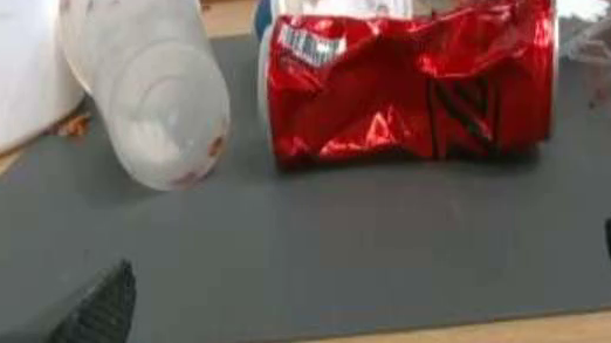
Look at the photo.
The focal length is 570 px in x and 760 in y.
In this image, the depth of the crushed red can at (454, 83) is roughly 10 inches.
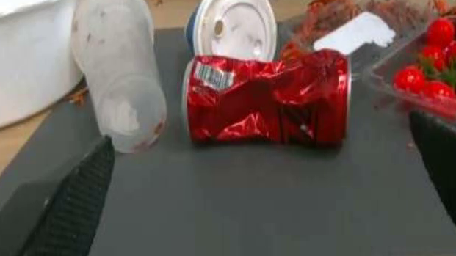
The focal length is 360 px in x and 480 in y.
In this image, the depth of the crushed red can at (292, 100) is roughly 11 inches.
